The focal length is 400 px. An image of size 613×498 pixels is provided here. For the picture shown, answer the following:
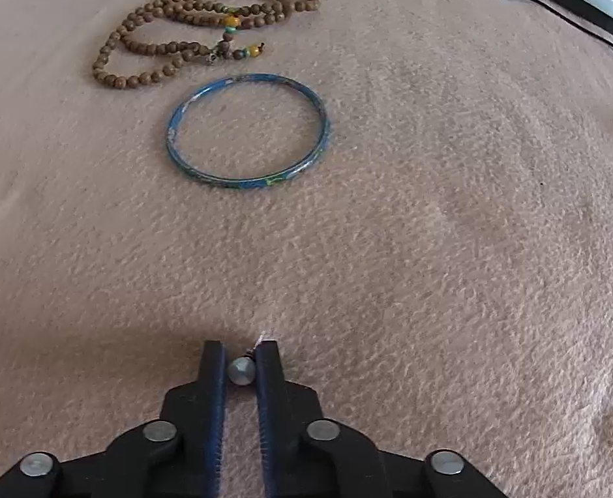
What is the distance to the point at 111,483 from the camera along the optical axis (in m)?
0.056

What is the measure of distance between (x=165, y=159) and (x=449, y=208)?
0.116 meters

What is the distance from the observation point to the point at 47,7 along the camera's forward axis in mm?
231

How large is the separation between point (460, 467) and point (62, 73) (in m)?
0.252

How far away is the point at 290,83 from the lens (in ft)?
0.586

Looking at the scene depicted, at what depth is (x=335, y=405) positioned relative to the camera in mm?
116

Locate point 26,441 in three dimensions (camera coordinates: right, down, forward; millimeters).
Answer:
(-91, 66, 99)

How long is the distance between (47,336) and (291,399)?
0.090 m

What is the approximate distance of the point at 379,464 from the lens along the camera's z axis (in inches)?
2.71

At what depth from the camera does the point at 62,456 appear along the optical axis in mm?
99

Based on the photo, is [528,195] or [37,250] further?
[528,195]

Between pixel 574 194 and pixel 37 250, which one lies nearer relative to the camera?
pixel 37 250

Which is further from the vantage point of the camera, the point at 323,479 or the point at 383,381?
the point at 383,381

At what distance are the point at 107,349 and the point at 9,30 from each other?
0.283 metres

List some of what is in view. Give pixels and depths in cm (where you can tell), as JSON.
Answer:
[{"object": "thin blue enamel bangle", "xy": [247, 130]}, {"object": "small round pearl stud earring", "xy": [240, 372], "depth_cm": 11.5}, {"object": "pink fleece blanket", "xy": [477, 240], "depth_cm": 14.5}, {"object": "brown wooden bead strand", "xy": [203, 22]}]

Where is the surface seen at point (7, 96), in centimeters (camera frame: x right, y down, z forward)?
(-17.2, -9.3, 17.7)

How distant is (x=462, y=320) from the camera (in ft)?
0.428

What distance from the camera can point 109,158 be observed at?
155 millimetres
